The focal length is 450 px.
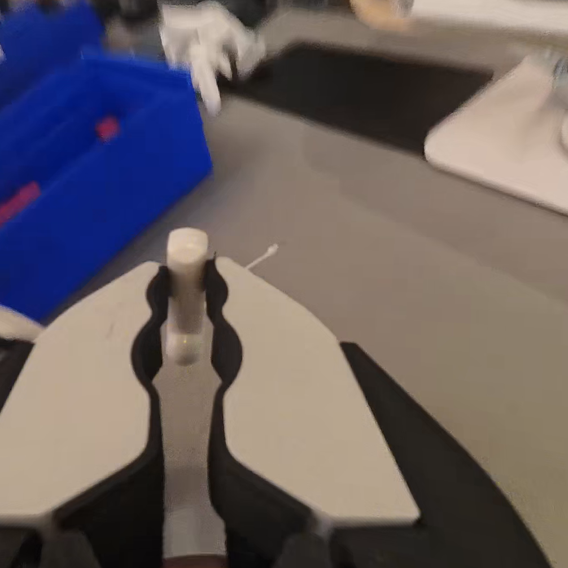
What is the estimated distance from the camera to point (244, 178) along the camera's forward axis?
1.474ft

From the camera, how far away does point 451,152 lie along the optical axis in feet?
1.305

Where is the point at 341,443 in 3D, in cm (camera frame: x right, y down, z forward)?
(0.8, 2.6, 7.6)

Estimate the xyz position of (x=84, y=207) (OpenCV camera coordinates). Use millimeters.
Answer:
(-169, -65, 361)

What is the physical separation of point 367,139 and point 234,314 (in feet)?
1.226

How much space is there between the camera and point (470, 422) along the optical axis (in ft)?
0.869

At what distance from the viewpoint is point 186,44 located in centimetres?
54.9

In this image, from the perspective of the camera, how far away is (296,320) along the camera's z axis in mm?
104

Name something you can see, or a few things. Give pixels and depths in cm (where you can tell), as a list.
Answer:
- blue bin (71, 169): 33.6 cm
- grey table (411, 375)
- small white cylinder (186, 289): 12.8 cm

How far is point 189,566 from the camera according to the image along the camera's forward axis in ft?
0.773

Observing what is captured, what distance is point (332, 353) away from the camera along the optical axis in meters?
0.096

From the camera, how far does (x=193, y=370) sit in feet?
1.047
